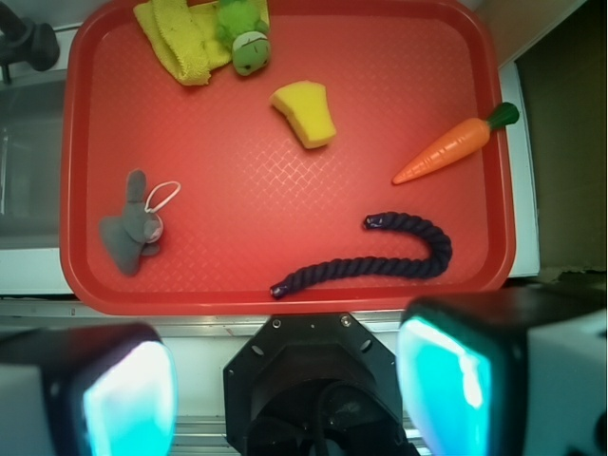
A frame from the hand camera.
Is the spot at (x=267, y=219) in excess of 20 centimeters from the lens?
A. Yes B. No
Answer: A
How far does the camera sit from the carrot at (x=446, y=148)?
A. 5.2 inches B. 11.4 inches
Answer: B
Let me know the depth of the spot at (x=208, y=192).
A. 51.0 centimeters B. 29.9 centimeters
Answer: B
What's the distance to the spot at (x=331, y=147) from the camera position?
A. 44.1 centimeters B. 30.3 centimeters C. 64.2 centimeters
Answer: B
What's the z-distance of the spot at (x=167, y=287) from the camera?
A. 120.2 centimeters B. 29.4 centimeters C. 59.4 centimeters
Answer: B
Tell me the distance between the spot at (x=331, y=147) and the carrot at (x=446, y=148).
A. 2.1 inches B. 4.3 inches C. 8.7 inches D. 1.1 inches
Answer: B
